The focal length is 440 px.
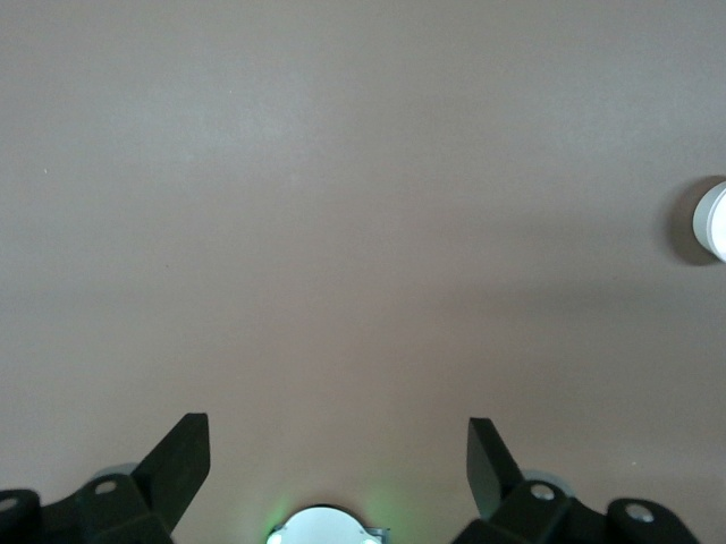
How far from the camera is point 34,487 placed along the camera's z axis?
0.730 m

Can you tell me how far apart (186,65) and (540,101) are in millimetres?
458

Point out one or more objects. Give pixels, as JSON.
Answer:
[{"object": "white bowl", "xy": [715, 221]}]

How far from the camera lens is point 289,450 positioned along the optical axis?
2.266 ft

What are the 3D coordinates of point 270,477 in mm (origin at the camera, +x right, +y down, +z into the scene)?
(-155, 324, 704)

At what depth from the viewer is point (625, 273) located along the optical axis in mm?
601

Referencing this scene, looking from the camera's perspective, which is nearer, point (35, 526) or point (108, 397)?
point (35, 526)

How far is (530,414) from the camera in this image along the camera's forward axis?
0.656 m

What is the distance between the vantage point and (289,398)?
2.195 feet

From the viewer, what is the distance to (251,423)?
0.682 m

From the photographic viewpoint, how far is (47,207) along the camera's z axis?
0.618 metres

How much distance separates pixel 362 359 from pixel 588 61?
0.493m

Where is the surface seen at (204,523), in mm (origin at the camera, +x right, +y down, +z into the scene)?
(-272, 414, 732)

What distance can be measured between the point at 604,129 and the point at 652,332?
293mm

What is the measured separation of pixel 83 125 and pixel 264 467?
1.860ft

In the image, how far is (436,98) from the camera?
1.841 feet

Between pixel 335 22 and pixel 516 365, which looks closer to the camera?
pixel 335 22

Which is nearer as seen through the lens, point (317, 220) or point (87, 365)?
point (317, 220)
